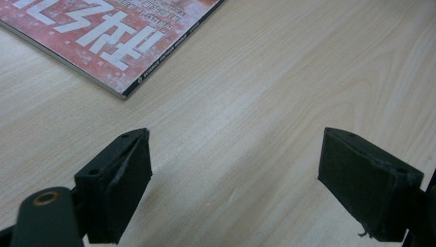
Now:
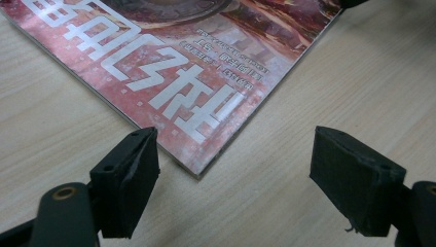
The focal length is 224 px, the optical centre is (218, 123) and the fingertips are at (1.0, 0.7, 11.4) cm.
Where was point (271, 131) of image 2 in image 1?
[189, 62]
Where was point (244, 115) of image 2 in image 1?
[163, 48]
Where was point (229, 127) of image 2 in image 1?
[150, 57]
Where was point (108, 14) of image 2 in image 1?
out of view
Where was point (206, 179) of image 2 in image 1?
[131, 100]
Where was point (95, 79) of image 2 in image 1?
[21, 24]
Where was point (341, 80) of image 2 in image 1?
[252, 22]
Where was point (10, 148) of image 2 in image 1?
out of view
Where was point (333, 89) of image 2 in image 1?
[245, 28]
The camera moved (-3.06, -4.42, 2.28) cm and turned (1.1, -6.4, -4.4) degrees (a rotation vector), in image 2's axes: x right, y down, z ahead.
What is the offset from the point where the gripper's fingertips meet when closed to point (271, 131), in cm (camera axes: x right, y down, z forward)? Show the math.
Same point in image 1: (189, 62)
Lens distortion: small
Corrected for the turn = (189, 62) rotated by (-1.1, 6.4, 4.4) degrees = (219, 66)
Shift in y = 66 - 131 = -65 px
Pixels from centre = 66 - 123 = -57 px
Depth = (focal length * move down - pixels from centre * move ahead) / shift = (224 * (-4.42) - (-57) * 2.28) / (-65) = (-990.08 - (-129.96)) / (-65) = -860.12 / (-65) = 13.2 cm
Right of the camera = (x - centre x) * depth / focal length = (271 - 218) * 13.2 / 224 = 3.1 cm
Down from the camera = (y - centre y) * depth / focal length = (131 - 123) * 13.2 / 224 = 0.5 cm
From the fingertips = (right, down, depth) - fingertips = (3.1, 0.5, 13.2) - (1.0, 0.7, 11.4) = (2.1, -0.2, 1.8) cm
Between the fingers? no
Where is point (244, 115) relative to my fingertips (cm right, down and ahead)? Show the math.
Same point in image 1: (163, 48)
Lens distortion: small
Corrected for the turn = (163, 48) rotated by (-1.1, 6.4, 4.4) degrees = (195, 51)
Shift in y = 51 - 115 = -64 px
Pixels from centre = 51 - 123 = -72 px
Depth = (focal length * move down - pixels from centre * move ahead) / shift = (224 * (-4.42) - (-72) * 2.28) / (-64) = (-990.08 - (-164.16)) / (-64) = -825.92 / (-64) = 12.9 cm
Right of the camera = (x - centre x) * depth / focal length = (244 - 218) * 12.9 / 224 = 1.5 cm
Down from the camera = (y - centre y) * depth / focal length = (115 - 123) * 12.9 / 224 = -0.5 cm
From the fingertips = (right, down, depth) - fingertips = (1.5, -0.5, 12.9) - (1.0, 0.7, 11.4) = (0.5, -1.2, 1.5) cm
Between the fingers? no
